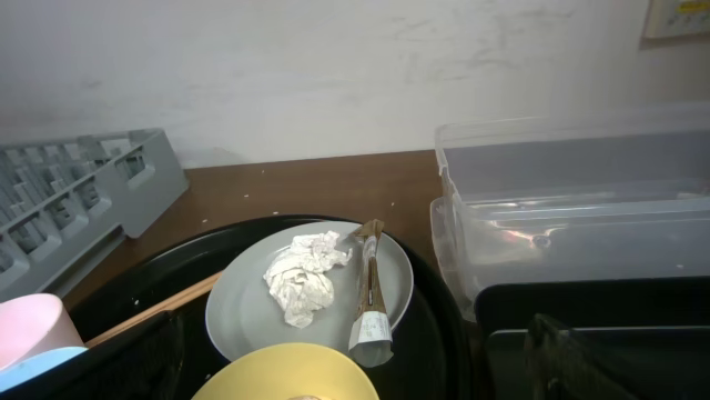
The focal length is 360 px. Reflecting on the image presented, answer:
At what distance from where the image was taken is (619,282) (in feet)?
0.838

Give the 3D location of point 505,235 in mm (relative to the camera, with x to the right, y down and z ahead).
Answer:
(108, 25, 252)

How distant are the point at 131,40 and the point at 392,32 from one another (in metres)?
0.420

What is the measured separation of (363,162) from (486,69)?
23.8 centimetres

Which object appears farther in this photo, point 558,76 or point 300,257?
point 558,76

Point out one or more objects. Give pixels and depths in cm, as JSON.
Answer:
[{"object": "napkin", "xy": [300, 277], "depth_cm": 33.8}, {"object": "plate", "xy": [240, 317], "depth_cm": 32.6}, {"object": "bowl", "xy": [295, 376], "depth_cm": 23.1}]

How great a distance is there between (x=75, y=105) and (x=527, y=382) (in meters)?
0.795

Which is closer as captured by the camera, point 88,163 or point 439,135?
point 439,135

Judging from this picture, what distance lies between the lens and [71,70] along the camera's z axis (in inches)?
24.17

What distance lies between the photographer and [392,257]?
1.159 feet

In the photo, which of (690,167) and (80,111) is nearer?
(690,167)

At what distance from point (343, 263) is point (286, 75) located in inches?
14.01

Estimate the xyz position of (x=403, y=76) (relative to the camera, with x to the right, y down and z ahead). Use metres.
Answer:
(0.081, -0.193, 0.564)

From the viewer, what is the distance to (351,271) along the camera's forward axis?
36.0cm

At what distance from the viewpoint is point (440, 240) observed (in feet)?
1.276

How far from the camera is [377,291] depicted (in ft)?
0.896

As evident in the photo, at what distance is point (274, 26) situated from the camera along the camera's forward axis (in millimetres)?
547

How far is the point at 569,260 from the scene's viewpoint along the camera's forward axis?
26.0cm
